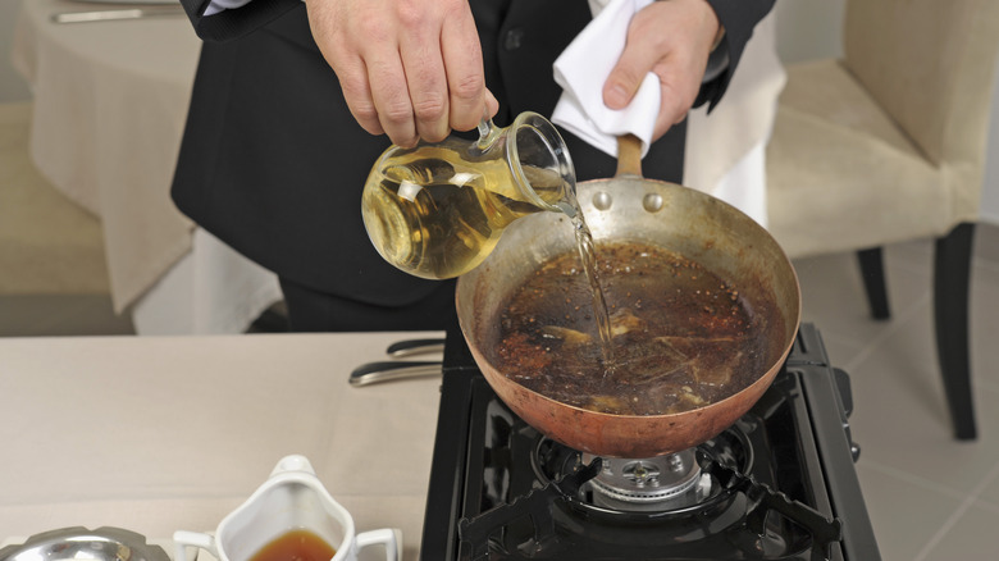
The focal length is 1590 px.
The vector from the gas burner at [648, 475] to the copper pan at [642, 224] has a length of 22 cm.
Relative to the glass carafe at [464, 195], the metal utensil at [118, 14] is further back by 103 cm.
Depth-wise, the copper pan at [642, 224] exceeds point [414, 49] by 17 cm.
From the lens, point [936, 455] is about 214 cm away.
